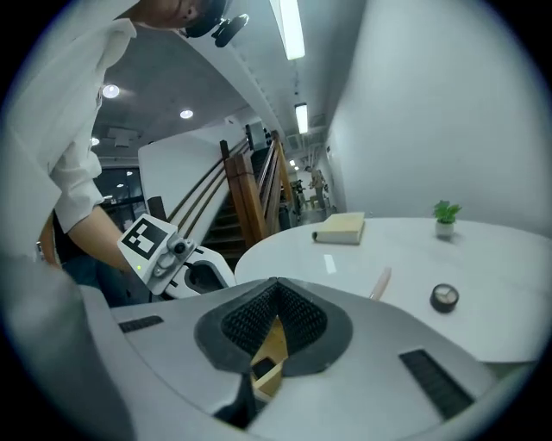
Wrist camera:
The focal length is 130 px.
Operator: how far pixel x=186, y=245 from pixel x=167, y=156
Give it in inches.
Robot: 101.9 inches
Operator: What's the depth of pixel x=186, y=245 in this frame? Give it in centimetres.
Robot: 17.6 centimetres
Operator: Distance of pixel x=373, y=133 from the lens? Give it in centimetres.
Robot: 106.9 centimetres
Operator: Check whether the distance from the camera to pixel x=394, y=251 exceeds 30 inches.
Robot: Nope
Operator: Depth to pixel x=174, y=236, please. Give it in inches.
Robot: 6.5 inches
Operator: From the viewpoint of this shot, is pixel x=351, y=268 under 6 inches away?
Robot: Nope
